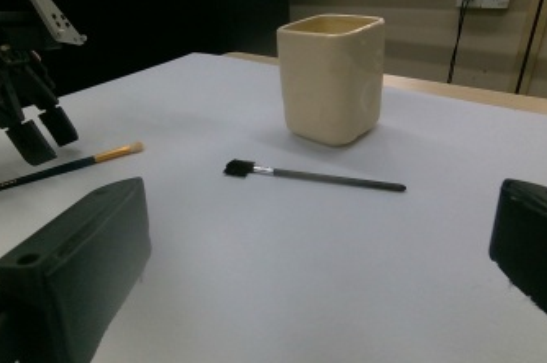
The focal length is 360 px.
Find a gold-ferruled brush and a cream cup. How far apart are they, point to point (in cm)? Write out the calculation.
Gold-ferruled brush: pixel (63, 167), depth: about 36.0 cm
Cream cup: pixel (333, 76), depth: about 30.9 cm
Difference in the image plane: about 28.0 cm
Depth difference = 36.0 - 30.9 = 5.1 cm
Total distance = sqrt(difference in the image plane^2 + depth difference^2) = sqrt(28.0^2 + 5.1^2) = 28.5 cm
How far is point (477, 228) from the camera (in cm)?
24.5
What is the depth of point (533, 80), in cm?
129.8
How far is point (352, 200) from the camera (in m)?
0.283
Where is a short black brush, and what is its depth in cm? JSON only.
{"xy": [325, 180], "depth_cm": 30.9}
